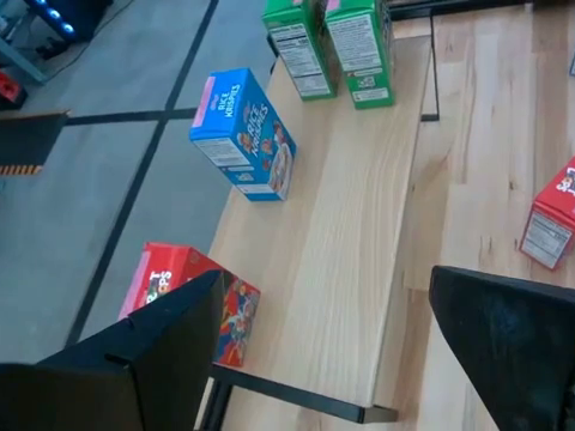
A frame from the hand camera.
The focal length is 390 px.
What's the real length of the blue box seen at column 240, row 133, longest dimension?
I'd say 13.3 centimetres.
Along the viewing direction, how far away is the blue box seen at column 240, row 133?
32.8 centimetres, roughly.
